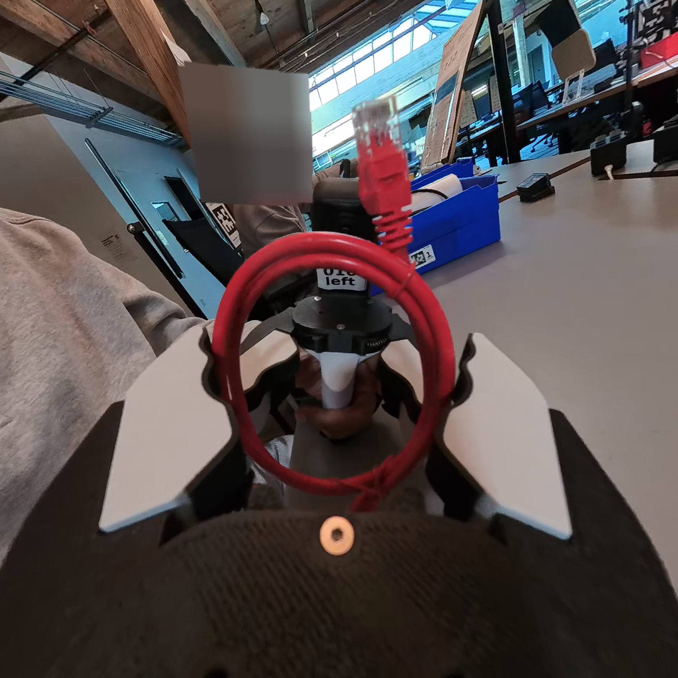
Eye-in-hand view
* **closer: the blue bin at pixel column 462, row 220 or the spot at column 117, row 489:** spot at column 117, row 489
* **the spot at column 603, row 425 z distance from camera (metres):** 0.17
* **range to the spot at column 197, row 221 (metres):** 1.23
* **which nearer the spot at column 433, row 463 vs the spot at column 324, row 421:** spot at column 433, row 463
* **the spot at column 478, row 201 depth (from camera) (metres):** 0.45
